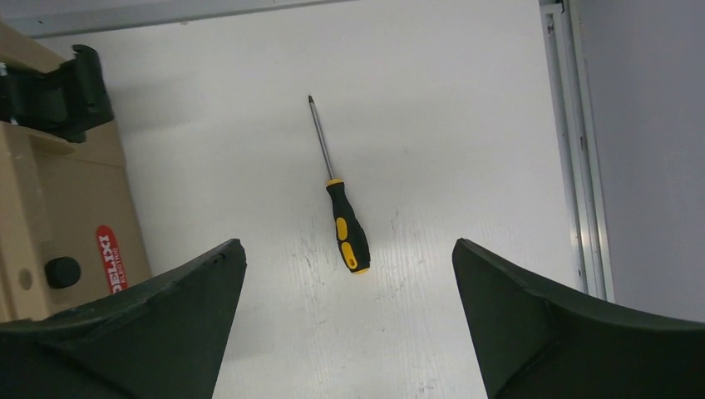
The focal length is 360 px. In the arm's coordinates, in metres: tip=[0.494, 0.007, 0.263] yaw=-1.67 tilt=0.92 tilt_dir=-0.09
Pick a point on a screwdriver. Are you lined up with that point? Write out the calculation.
Screwdriver: at (353, 247)
Spot straight below the gripper: (355, 227)
Offset right in the picture ≈ -0.002 m
Offset up in the picture ≈ -0.020 m
Picture right, in the arm's axes = (cos(yaw), sin(yaw)) = (cos(-1.67), sin(-1.67)) = (-0.099, -0.995)
Picture up, in the arm's axes = (-sin(yaw), cos(yaw)) = (0.995, -0.099)
Move = offset right · picture right + offset up · picture up = -0.002 · (-0.099, -0.995) + (-0.020) · (0.995, -0.099) = (-0.020, 0.004) m
New position = tip + move = (0.494, 0.007) + (-0.020, 0.004) = (0.474, 0.011) m
Length of the move = √((-0.020)² + 0.004²) = 0.02040 m
Lined up (within 0.02 m)? 0.02040 ≥ 0.02, so no
